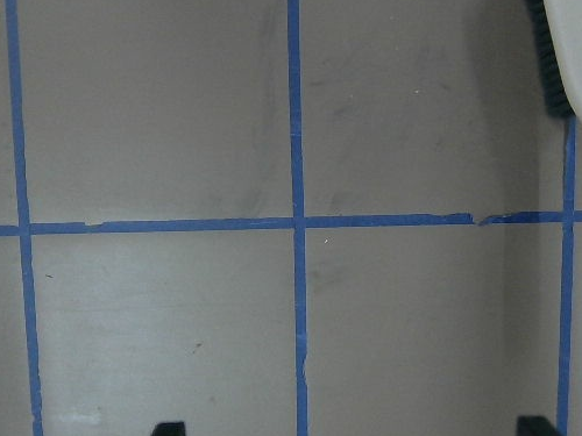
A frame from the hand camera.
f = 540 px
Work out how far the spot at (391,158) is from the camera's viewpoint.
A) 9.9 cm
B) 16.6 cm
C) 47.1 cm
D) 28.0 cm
C)
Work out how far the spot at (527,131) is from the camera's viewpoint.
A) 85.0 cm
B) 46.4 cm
B)
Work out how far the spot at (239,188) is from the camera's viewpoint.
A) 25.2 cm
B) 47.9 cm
B)
